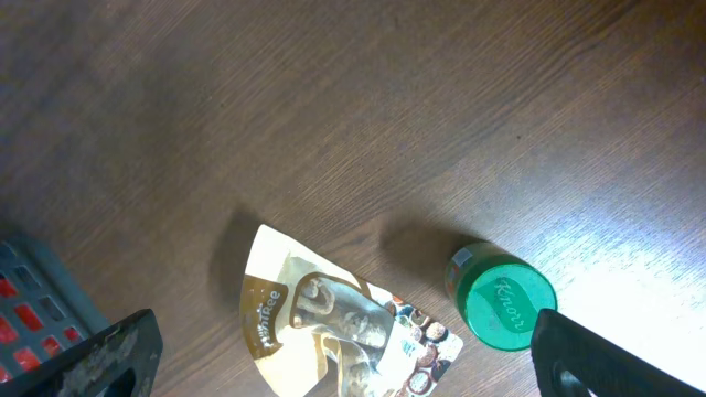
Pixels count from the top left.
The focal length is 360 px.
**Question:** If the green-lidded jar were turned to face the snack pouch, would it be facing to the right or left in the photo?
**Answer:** Left

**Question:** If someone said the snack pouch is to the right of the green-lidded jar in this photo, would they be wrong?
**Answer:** Yes

